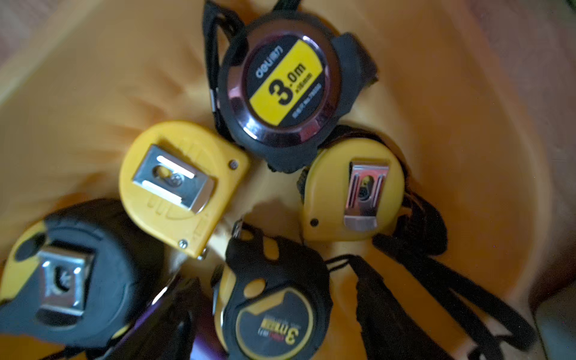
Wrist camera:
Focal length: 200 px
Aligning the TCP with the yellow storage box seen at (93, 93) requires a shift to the left.
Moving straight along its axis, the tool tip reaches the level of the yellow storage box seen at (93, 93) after 28 millimeters.
